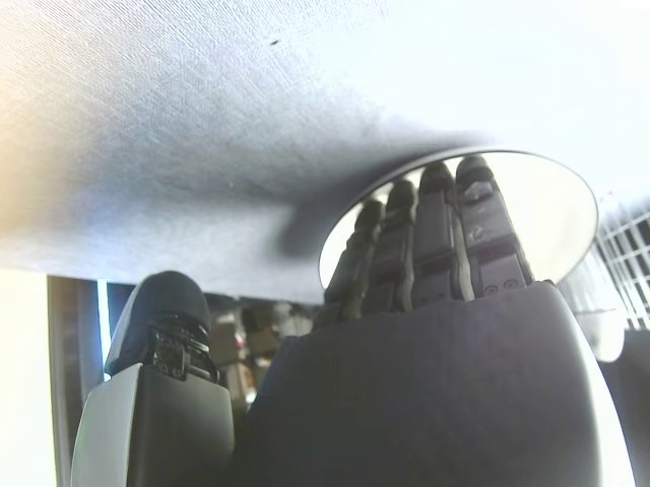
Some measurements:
What depth would a depth sensor at the camera report for the spot at <40, 232> (m)? Digits only.

0.163

What depth would a depth sensor at the camera report for the spot at <613, 26> (m)? Digits only.

0.124

What depth would a depth sensor at the camera report for the spot at <85, 183> (m)? Digits only.

0.137

What depth would a depth sensor at the camera report for the spot at <194, 216> (m)? Digits only.

0.188

What depth would a depth sensor at the camera report for the spot at <403, 150> (m)? Digits only.

0.175

What depth would a depth sensor at the camera report for the spot at <39, 53> (m)? Digits only.

0.083

In this picture, how far from the camera is the spot at <39, 124> (m)? Digits only.

0.104

